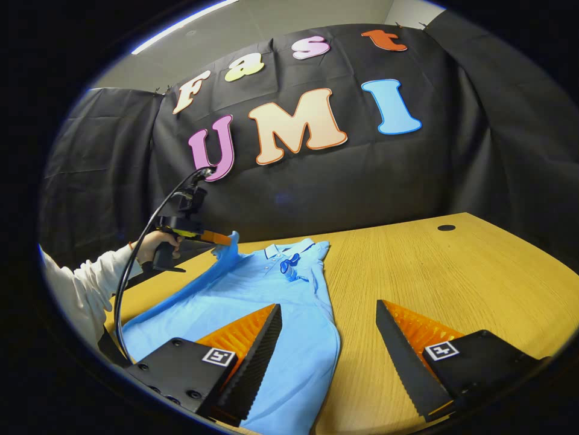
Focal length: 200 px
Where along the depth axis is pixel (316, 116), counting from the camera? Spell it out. Sixty-three centimetres
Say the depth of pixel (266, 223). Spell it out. Seventy-nine centimetres
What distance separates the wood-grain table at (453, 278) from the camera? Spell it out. Twenty centimetres
